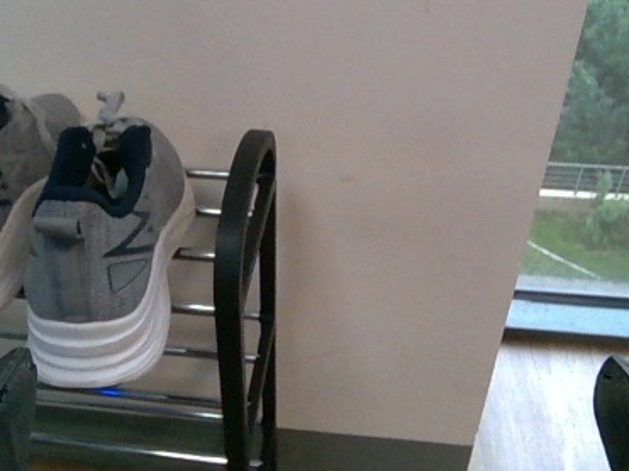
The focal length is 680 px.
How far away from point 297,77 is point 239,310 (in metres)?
0.254

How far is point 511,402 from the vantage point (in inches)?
43.97

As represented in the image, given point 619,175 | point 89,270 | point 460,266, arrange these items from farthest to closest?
1. point 619,175
2. point 460,266
3. point 89,270

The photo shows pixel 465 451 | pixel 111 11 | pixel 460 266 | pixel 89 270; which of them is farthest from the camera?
pixel 465 451

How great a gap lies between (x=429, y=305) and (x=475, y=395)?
14.4cm

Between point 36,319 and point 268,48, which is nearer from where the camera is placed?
point 36,319

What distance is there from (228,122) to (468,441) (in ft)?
1.603

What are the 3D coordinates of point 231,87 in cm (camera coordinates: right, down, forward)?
(-7.1, -12.6, 56.7)

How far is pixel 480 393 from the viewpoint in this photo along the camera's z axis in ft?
2.522

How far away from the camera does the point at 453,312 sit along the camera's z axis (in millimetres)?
700

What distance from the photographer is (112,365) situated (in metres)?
0.408

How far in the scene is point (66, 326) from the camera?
1.288 feet

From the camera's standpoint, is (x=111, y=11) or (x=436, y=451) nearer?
(x=111, y=11)

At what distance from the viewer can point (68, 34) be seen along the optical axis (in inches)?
21.52

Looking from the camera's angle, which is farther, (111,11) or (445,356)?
(445,356)

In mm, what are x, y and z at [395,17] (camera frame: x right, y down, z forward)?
(63, -171, 532)

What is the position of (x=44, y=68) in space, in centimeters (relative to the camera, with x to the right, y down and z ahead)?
(-23.3, -14.4, 56.3)

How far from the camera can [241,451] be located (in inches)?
17.25

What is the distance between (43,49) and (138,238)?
25.3cm

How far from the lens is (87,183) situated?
0.398m

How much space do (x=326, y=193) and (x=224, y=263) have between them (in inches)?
10.24

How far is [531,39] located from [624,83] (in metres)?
0.589

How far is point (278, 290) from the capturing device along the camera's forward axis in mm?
685
